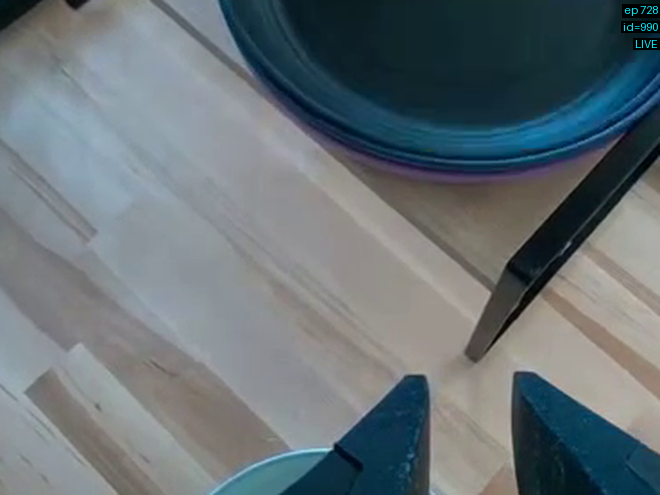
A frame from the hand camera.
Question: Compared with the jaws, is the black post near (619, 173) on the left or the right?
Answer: My answer: right.

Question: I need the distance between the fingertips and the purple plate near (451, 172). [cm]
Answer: Something like 12.0 centimetres.

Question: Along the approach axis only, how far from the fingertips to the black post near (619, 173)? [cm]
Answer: The black post near (619, 173) is 11.7 centimetres ahead.

